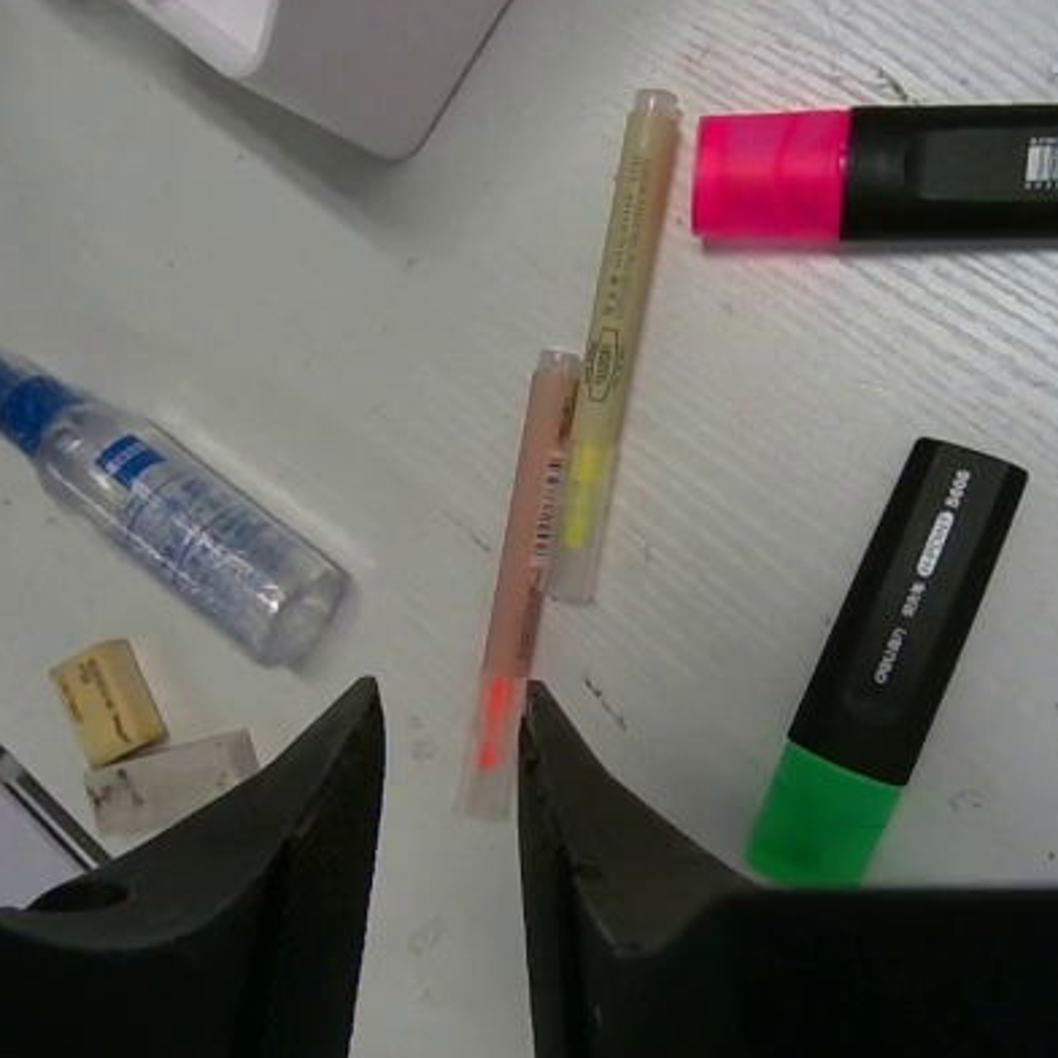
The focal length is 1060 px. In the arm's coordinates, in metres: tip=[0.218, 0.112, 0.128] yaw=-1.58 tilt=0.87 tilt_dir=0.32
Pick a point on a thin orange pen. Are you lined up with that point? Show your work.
Thin orange pen: pixel (522, 589)
Where the gripper would land if lowered straight down: (641, 619)
Offset right in the image ~ -0.029 m
Offset up in the image ~ 0.007 m
Image right, in the arm's axes = (cos(yaw), sin(yaw)) = (cos(-1.58), sin(-1.58)) = (-0.009, -1.000)
Image up, in the arm's axes = (-sin(yaw), cos(yaw)) = (1.000, -0.009)
Move = offset right * image right + offset up * image up = -0.029 * (-0.009, -1.000) + 0.007 * (1.000, -0.009) = (0.007, 0.029) m
Target = tip + move = (0.218, 0.112) + (0.007, 0.029) = (0.225, 0.141) m
Length of the move = sqrt(0.007**2 + 0.029**2) = 0.030 m
Lined up (within 0.02 m)? 0.030 >= 0.02, so no
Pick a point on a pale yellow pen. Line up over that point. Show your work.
Pale yellow pen: pixel (651, 125)
Where the gripper would land if lowered straight down: (641, 619)
Offset right in the image ~ 0.002 m
Offset up in the image ~ 0.115 m
Image right, in the arm's axes = (cos(yaw), sin(yaw)) = (cos(-1.58), sin(-1.58)) = (-0.009, -1.000)
Image up, in the arm's axes = (-sin(yaw), cos(yaw)) = (1.000, -0.009)
Move = offset right * image right + offset up * image up = 0.002 * (-0.009, -1.000) + 0.115 * (1.000, -0.009) = (0.115, -0.003) m
Target = tip + move = (0.218, 0.112) + (0.115, -0.003) = (0.333, 0.109) m
Length of the move = sqrt(0.115**2 + (-0.003)**2) = 0.115 m
Lined up to begin with (within 0.02 m)? 0.115 >= 0.02, so no
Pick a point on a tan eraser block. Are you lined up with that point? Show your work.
Tan eraser block: pixel (101, 684)
Where the gripper would land if lowered straight down: (641, 619)
Offset right in the image ~ -0.157 m
Offset up in the image ~ -0.025 m
Image right, in the arm's axes = (cos(yaw), sin(yaw)) = (cos(-1.58), sin(-1.58)) = (-0.009, -1.000)
Image up, in the arm's axes = (-sin(yaw), cos(yaw)) = (1.000, -0.009)
Move = offset right * image right + offset up * image up = -0.157 * (-0.009, -1.000) + (-0.025) * (1.000, -0.009) = (-0.024, 0.157) m
Target = tip + move = (0.218, 0.112) + (-0.024, 0.157) = (0.194, 0.269) m
Length of the move = sqrt((-0.024)**2 + 0.157**2) = 0.159 m
Lined up (within 0.02 m)? 0.159 >= 0.02, so no
